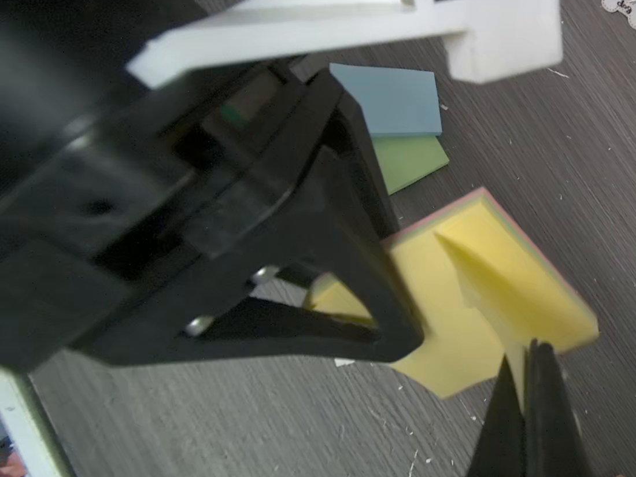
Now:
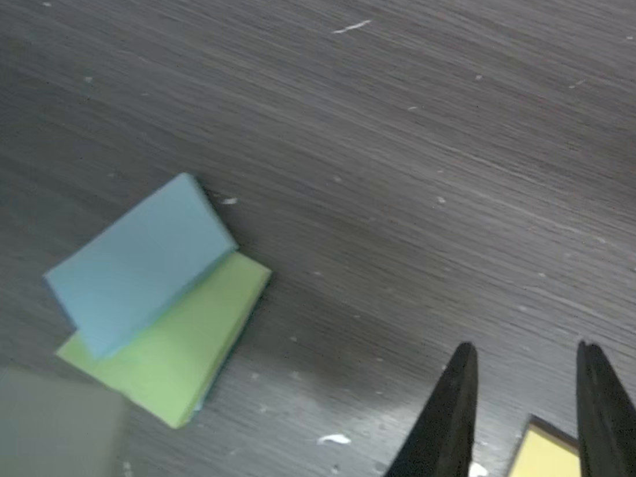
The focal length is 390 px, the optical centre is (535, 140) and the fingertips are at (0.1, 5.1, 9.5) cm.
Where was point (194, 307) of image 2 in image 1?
[392, 150]
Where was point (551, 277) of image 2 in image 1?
[599, 285]
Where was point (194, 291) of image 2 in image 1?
[400, 141]
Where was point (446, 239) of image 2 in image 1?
[553, 220]
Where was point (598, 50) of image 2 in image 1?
out of view
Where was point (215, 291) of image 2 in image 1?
[409, 150]
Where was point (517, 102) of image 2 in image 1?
[623, 176]
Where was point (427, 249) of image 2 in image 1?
[540, 219]
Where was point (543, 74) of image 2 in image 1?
out of view
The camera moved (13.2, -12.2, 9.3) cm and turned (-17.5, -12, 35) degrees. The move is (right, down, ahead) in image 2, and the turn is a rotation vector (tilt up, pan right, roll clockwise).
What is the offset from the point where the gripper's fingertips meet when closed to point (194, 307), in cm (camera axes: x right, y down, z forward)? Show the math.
Match in image 1: (392, 150)
Lens distortion: small
Corrected for the turn = (392, 150) rotated by (17.5, 12, -35) degrees = (469, 92)
Parallax in x = 469 − 194 = 275 px
Pixels from centre = 469 − 535 = -66 px
Depth = (focal length × move right − pixels from centre × move ahead) ÷ parallax = (390 × 13.2 − (-66) × 9.3) ÷ 275 = (5148 − (-613.8)) ÷ 275 = 5761.8 ÷ 275 = 21.0 cm
Right of the camera ≈ -18.4 cm
Down from the camera ≈ 8.3 cm
Offset = (right, down, depth) − fingertips = (-18.4, 8.3, 21.0) − (0.1, 5.1, 9.5) = (-18.5, 3.2, 11.5) cm
Is that point where the fingertips would close? no
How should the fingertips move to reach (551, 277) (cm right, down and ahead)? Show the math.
Match in image 1: (599, 285)
Lens distortion: small
Corrected for the turn = (599, 285) rotated by (17.5, 12, -35) degrees = (718, 84)
Parallax in y = 84 − 277 = -193 px
Pixels from centre = 84 − 140 = -56 px
Depth = (focal length × move down − pixels from centre × move ahead) ÷ parallax = (390 × (-12.2) − (-56) × 9.3) ÷ (-193) = (-4758 − (-520.8)) ÷ (-193) = -4237.2 ÷ (-193) = 22.0 cm
Right of the camera ≈ 0.9 cm
Down from the camera ≈ 7.2 cm
Offset = (right, down, depth) − fingertips = (0.9, 7.2, 22.0) − (0.1, 5.1, 9.5) = (0.8, 2.1, 12.5) cm
Is that point where the fingertips would close? no
